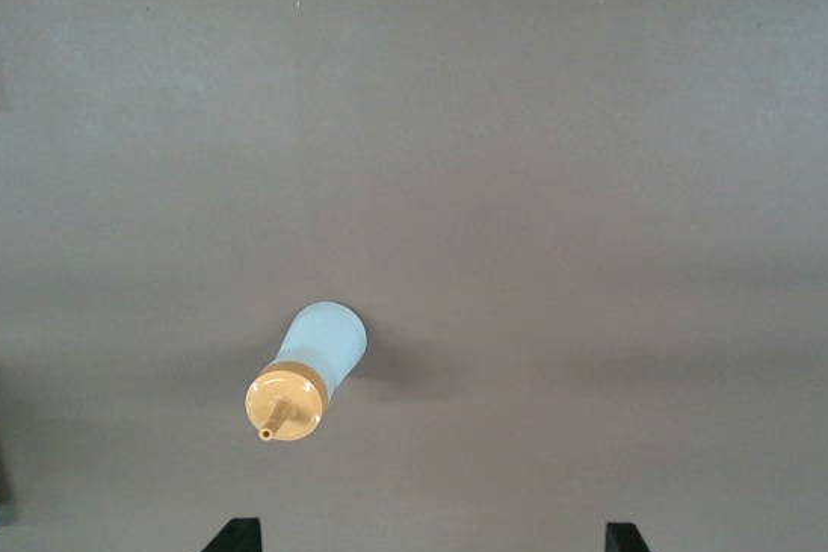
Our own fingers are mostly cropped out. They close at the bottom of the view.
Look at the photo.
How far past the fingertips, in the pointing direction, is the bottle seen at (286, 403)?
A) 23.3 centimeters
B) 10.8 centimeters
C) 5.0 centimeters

A

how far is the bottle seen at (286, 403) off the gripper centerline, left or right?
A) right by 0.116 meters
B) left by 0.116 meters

B

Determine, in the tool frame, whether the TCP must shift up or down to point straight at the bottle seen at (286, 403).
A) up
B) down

B

